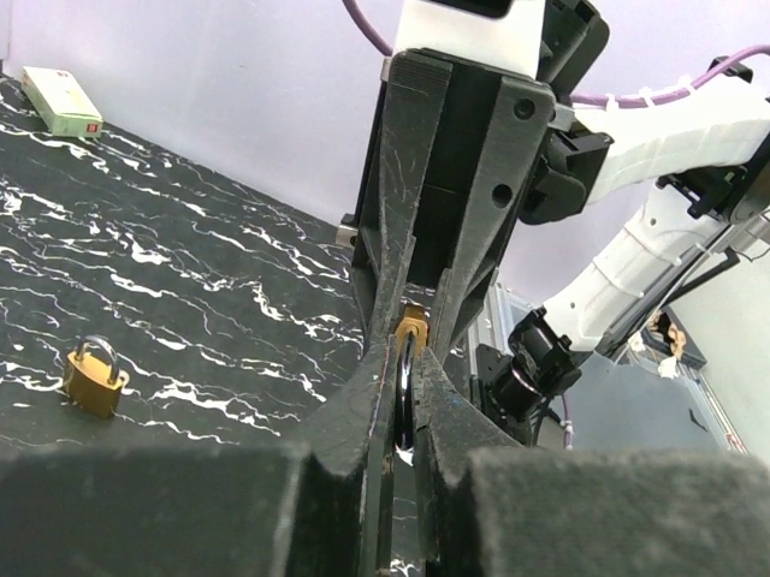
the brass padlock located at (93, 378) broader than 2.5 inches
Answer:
No.
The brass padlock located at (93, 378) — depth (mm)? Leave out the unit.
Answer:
402
